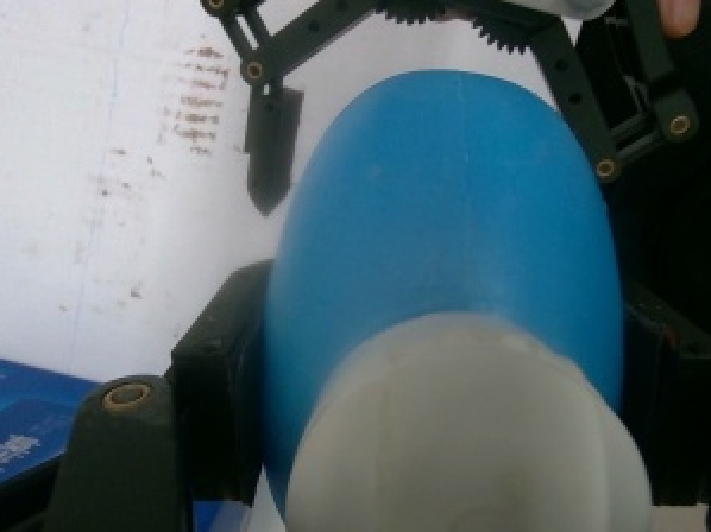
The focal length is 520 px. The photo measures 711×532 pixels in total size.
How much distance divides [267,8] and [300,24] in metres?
0.228

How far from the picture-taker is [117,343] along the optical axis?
395 millimetres

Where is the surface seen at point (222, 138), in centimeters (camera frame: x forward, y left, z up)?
(36.5, 9.3, 9.0)

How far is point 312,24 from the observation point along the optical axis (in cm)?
15.3

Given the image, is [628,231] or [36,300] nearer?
[36,300]

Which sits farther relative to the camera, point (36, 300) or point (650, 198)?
point (650, 198)

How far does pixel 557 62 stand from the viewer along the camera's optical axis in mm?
145

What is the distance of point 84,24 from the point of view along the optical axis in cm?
36.2

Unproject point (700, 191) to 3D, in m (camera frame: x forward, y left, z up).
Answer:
(0.420, -0.289, 0.063)

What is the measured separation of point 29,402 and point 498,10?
1.218 ft

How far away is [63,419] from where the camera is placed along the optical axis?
1.118 ft

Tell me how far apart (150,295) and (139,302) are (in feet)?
0.036

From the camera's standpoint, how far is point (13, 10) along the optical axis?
1.196 ft

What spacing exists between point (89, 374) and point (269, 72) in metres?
0.329

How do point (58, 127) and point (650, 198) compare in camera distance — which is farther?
point (650, 198)

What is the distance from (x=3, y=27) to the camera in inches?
14.44

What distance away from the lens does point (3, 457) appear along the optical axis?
292 mm

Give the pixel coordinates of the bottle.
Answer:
(441,214)

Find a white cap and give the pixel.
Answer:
(464, 440)
